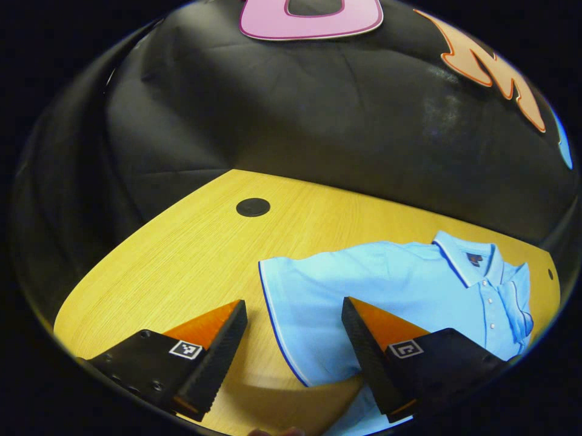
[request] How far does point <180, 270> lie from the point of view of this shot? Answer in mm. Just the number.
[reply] 170
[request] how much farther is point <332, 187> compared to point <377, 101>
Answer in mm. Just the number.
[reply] 127
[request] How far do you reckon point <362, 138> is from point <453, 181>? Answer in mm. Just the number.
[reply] 192
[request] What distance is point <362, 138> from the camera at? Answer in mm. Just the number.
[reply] 276
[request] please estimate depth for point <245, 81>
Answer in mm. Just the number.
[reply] 255
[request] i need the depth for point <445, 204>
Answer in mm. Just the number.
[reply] 287
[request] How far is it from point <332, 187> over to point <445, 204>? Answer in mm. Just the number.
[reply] 234
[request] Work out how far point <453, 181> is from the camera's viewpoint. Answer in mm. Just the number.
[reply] 254
